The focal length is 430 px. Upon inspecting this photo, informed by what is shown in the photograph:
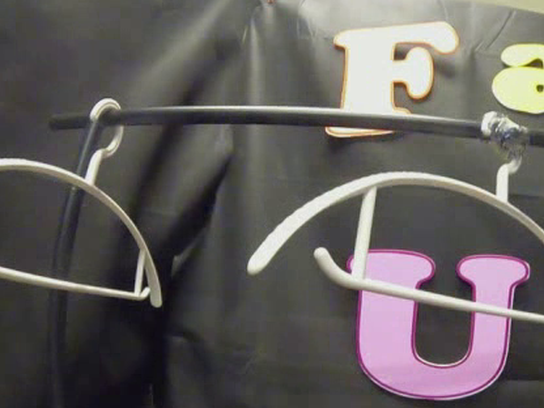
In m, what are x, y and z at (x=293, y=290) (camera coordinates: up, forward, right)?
(-0.161, 0.676, 0.032)

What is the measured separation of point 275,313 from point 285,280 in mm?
64

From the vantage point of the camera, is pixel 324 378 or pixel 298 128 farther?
pixel 298 128

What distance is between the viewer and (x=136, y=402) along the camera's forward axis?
0.590 meters

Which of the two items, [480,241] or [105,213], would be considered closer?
[105,213]

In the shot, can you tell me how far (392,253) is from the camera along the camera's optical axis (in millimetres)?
640

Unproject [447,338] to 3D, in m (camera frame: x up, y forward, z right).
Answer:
(-0.239, 0.573, 0.265)

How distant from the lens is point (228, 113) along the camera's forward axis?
340 millimetres

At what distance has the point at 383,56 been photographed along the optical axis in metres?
0.772

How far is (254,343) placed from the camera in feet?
2.178

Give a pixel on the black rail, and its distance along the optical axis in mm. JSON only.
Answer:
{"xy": [426, 127], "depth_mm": 312}

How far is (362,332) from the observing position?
61.5cm

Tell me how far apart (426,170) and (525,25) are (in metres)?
0.500

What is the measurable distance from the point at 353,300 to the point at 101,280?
38.9 centimetres

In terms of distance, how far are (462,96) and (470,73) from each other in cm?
6.8

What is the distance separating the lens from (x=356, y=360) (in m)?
0.610

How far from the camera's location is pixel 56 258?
1.055ft

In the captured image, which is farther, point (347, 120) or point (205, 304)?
point (205, 304)
